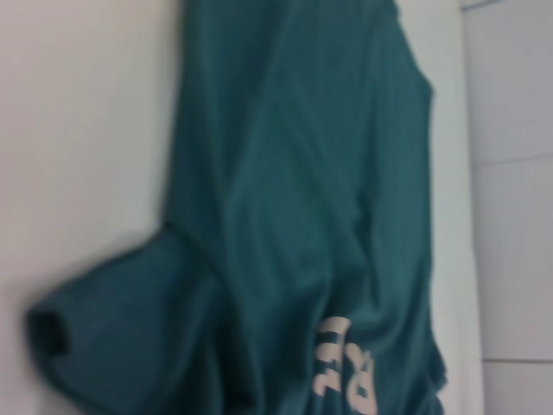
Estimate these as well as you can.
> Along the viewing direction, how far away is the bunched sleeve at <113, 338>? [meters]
about 0.205 meters
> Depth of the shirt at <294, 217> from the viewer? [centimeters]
about 35.4 centimeters
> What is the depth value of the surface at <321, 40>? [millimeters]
about 433 millimeters
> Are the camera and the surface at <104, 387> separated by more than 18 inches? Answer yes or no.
no
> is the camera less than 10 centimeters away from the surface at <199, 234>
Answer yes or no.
no
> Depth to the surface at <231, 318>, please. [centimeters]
about 25.2 centimeters
